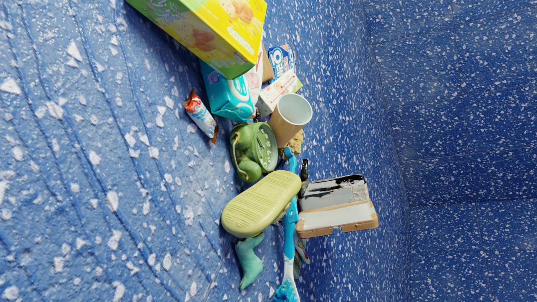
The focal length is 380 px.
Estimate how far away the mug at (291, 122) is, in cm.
83.8
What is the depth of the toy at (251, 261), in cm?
72.9
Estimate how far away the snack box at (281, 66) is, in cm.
96.6
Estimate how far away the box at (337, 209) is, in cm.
93.3
